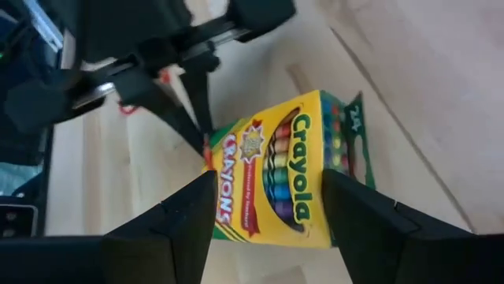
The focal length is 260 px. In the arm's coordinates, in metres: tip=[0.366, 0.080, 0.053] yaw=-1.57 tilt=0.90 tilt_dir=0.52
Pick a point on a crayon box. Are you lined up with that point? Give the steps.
Crayon box: at (277, 183)
Spot straight below the gripper: (283, 188)
Offset right in the picture ≈ -0.003 m
Offset up in the picture ≈ 0.003 m
Picture right, in the arm's axes = (cos(yaw), sin(yaw)) = (cos(-1.57), sin(-1.57)) = (0.001, -1.000)
Picture up, in the arm's axes = (-sin(yaw), cos(yaw)) = (1.000, 0.001)
Move = offset right · picture right + offset up · picture up = -0.003 · (0.001, -1.000) + 0.003 · (1.000, 0.001) = (0.003, 0.003) m
Goal = tip + move = (0.366, 0.080) + (0.003, 0.003) = (0.369, 0.083) m
Length of the move = √(0.003² + 0.003²) = 0.004 m
Lined up (within 0.02 m)? 0.004 < 0.02, so yes
